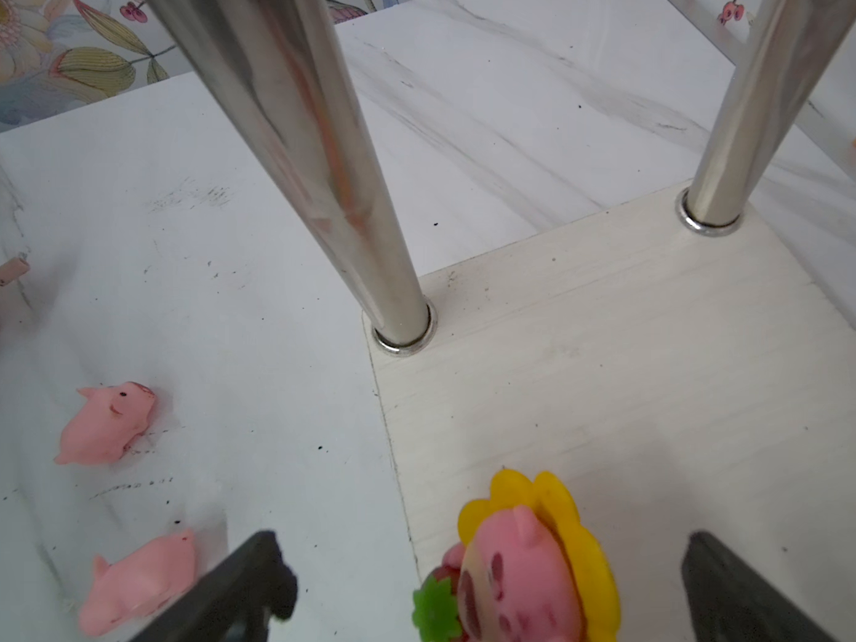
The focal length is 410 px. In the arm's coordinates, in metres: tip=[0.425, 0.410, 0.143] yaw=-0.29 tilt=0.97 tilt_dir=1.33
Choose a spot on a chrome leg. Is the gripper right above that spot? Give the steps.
Chrome leg: pixel (350, 162)
Spot straight below the gripper: (476, 556)
Offset right in the image ≈ -0.029 m
Offset up in the image ≈ 0.082 m
Image right, in the arm's axes = (cos(yaw), sin(yaw)) = (cos(-0.29), sin(-0.29)) = (0.958, -0.286)
Image up, in the arm's axes = (-sin(yaw), cos(yaw)) = (0.286, 0.958)
Move = offset right × image right + offset up × image up = -0.029 × (0.958, -0.286) + 0.082 × (0.286, 0.958) = (-0.004, 0.087) m
New position = tip + move = (0.425, 0.410) + (-0.004, 0.087) = (0.421, 0.497) m
Distance to move = √((-0.004)² + 0.087²) = 0.087 m
Lined up (within 0.02 m)? 0.087 ≥ 0.02, so no
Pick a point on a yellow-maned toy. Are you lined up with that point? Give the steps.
Yellow-maned toy: pixel (516, 591)
Spot straight below the gripper: (476, 556)
Offset right in the image ≈ 0.010 m
Offset up in the image ≈ -0.008 m
Image right, in the arm's axes = (cos(yaw), sin(yaw)) = (cos(-0.29), sin(-0.29)) = (0.958, -0.286)
Image up, in the arm's axes = (-sin(yaw), cos(yaw)) = (0.286, 0.958)
Move = offset right × image right + offset up × image up = 0.010 × (0.958, -0.286) + (-0.008) × (0.286, 0.958) = (0.007, -0.011) m
New position = tip + move = (0.425, 0.410) + (0.007, -0.011) = (0.432, 0.399) m
Distance to move = √(0.007² + (-0.011)²) = 0.013 m
Lined up (within 0.02 m)? 0.013 < 0.02, so yes
